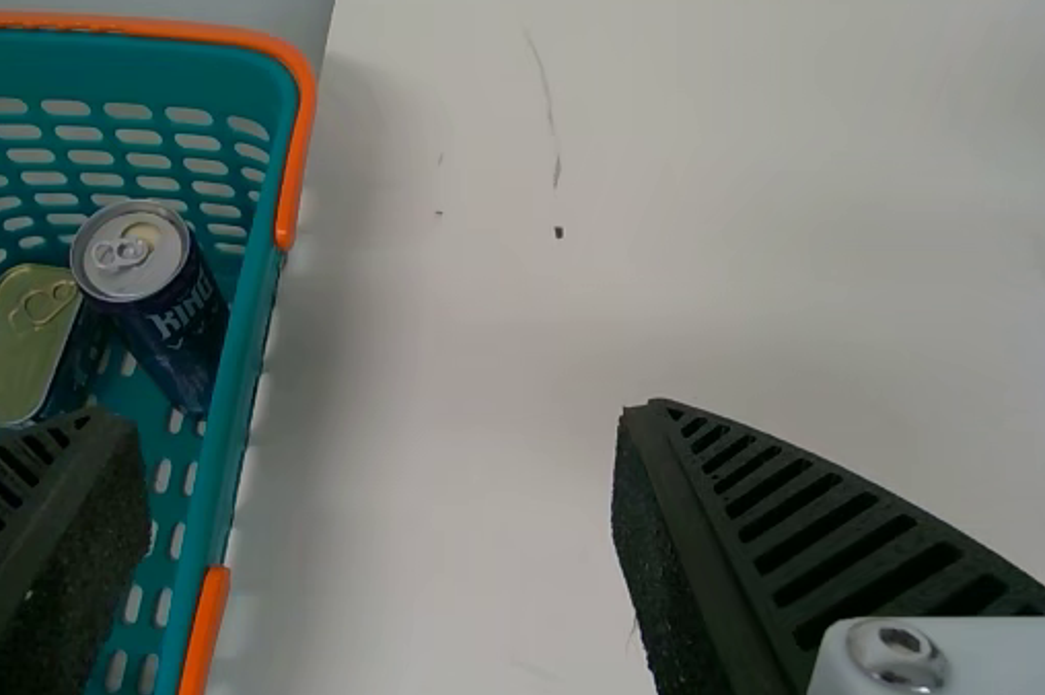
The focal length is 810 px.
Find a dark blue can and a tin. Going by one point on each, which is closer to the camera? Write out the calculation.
Dark blue can: at (138, 268), depth ≈ 36.1 cm
Tin: at (38, 340), depth ≈ 45.3 cm
Depths: 36.1 < 45.3
Closer: dark blue can
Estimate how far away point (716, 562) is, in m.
0.086
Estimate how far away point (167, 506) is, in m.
0.472
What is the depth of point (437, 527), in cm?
32.7
